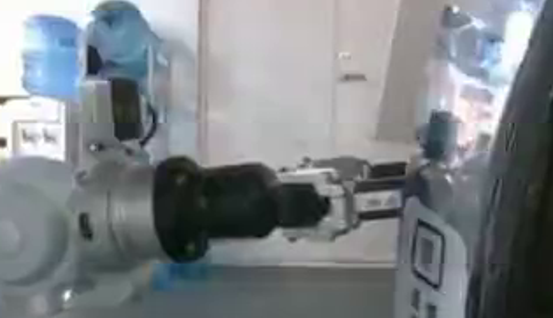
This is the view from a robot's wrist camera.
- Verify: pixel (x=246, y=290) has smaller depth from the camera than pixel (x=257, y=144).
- Yes
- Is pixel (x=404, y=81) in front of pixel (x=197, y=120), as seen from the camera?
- Yes
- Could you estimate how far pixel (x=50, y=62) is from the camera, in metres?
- 3.04 metres
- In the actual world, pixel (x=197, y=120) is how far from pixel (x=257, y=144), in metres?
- 0.35 metres
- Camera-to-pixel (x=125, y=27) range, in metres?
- 2.92 metres
